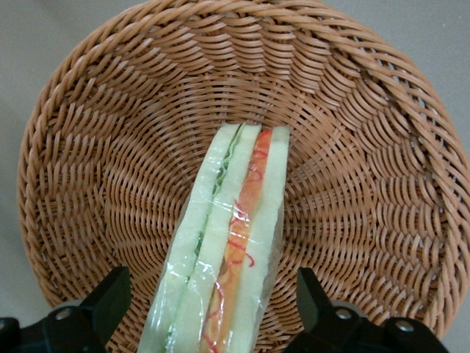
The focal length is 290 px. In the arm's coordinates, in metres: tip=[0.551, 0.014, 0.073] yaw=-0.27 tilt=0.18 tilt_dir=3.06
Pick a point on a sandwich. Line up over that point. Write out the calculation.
Sandwich: pixel (228, 243)
Spot straight below the gripper: (215, 271)
Error right in the picture ≈ 0.012 m
Error up in the picture ≈ 0.026 m
Picture right, in the arm's axes = (cos(yaw), sin(yaw)) = (cos(-0.27), sin(-0.27)) = (0.964, -0.267)
Picture up, in the arm's axes = (-sin(yaw), cos(yaw)) = (0.267, 0.964)
Move = error right · picture right + error up · picture up = 0.012 · (0.964, -0.267) + 0.026 · (0.267, 0.964) = (0.019, 0.022) m
New position = tip + move = (0.551, 0.014) + (0.019, 0.022) = (0.570, 0.036) m
Distance to move = √(0.019² + 0.022²) = 0.029 m
Lined up before moving (within 0.02 m)? 0.029 ≥ 0.02, so no
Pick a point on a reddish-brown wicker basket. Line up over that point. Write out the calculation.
Reddish-brown wicker basket: pixel (367, 184)
Spot straight below the gripper: (215, 271)
Error right in the picture ≈ 0.095 m
Error up in the picture ≈ 0.041 m
Picture right, in the arm's axes = (cos(yaw), sin(yaw)) = (cos(-0.27), sin(-0.27)) = (0.964, -0.267)
Picture up, in the arm's axes = (-sin(yaw), cos(yaw)) = (0.267, 0.964)
Move = error right · picture right + error up · picture up = 0.095 · (0.964, -0.267) + 0.041 · (0.267, 0.964) = (0.103, 0.014) m
New position = tip + move = (0.551, 0.014) + (0.103, 0.014) = (0.654, 0.028) m
Distance to move = √(0.103² + 0.014²) = 0.104 m
Lined up before moving (within 0.02 m)? 0.104 ≥ 0.02, so no
